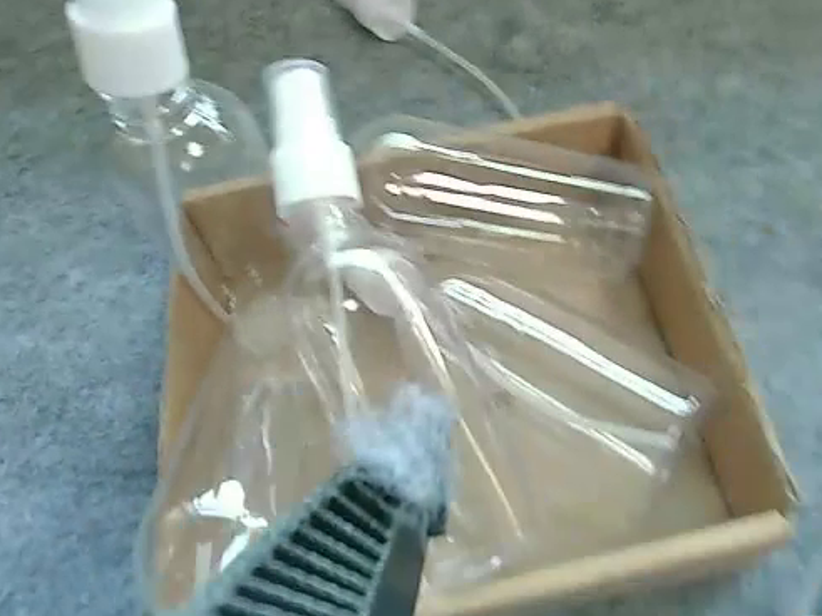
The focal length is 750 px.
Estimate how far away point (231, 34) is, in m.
0.352
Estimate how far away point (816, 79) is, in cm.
29.6
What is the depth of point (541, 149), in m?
0.254
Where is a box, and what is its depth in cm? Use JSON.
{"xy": [734, 508], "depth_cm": 21.3}
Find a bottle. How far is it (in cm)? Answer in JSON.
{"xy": [499, 201], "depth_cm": 26.3}
